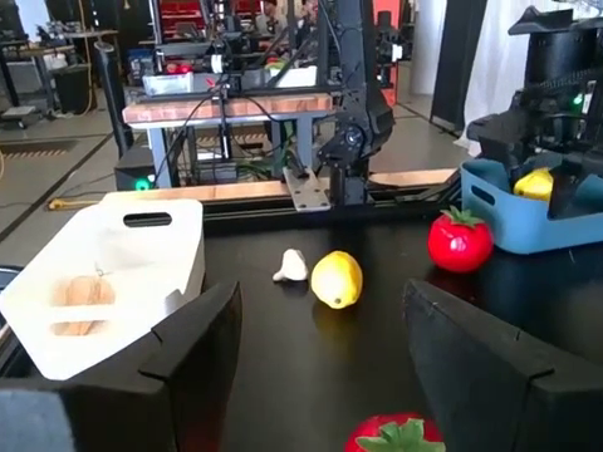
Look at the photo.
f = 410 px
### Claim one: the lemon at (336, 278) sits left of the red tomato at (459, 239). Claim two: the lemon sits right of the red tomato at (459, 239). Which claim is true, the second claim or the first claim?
The first claim.

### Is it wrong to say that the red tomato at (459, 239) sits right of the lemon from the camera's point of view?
No.

